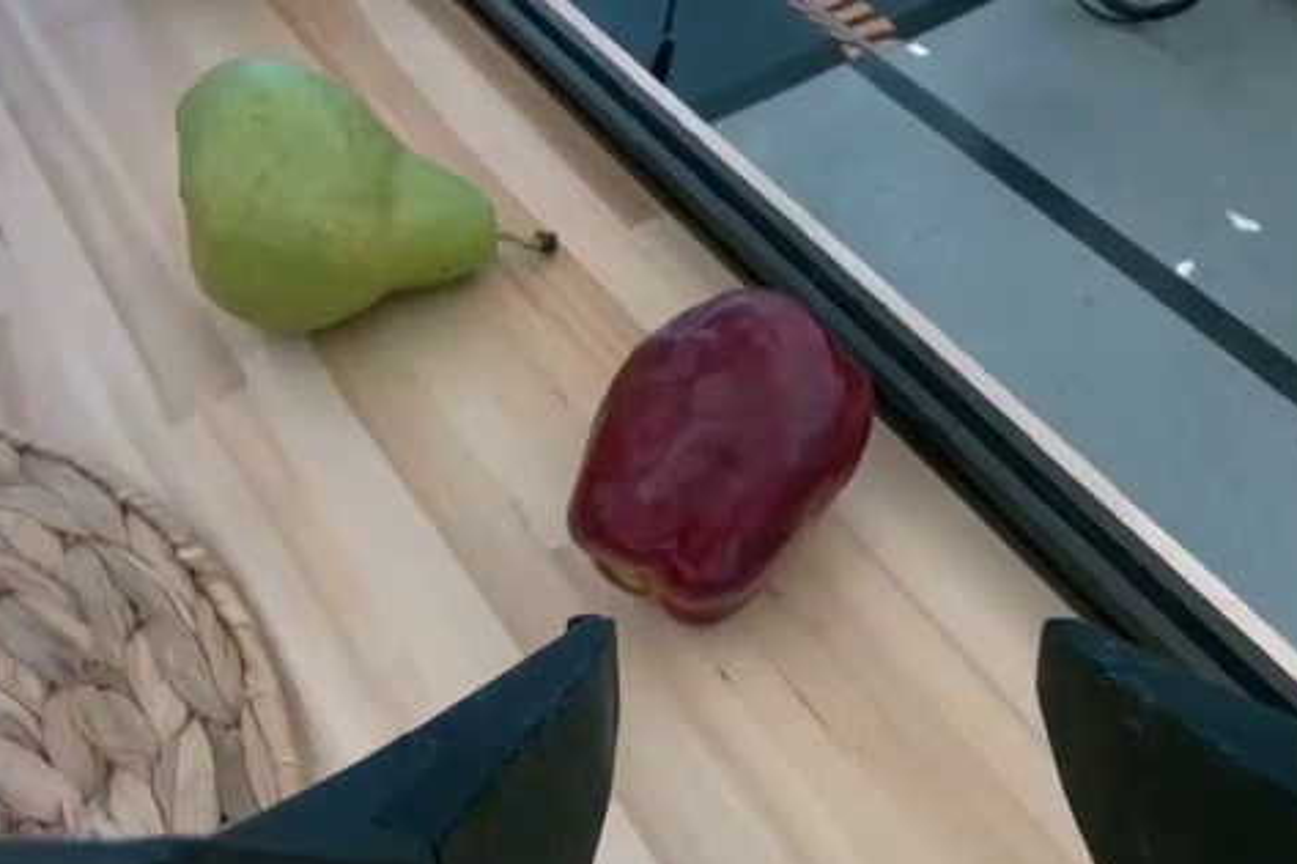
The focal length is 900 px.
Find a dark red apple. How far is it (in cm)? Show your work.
Location: (738, 407)
Opposite edges: (606, 573), (821, 323)
Span in the image = √((821 − 606)² + (573 − 323)²) = 330 px
Real span ≈ 8.1 cm
Depth = focal length × real span / span in the image = 900 × 8.1 / 330 = 22.1 cm
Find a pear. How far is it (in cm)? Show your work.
Location: (335, 223)
Opposite edges: (239, 314), (383, 123)
Span in the image = √((383 − 239)² + (314 − 123)²) = 239 px
Real span ≈ 7.2 cm
Depth = focal length × real span / span in the image = 900 × 7.2 / 239 = 27.1 cm
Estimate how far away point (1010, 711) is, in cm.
23.5
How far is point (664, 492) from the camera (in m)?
0.211
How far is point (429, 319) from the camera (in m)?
0.303
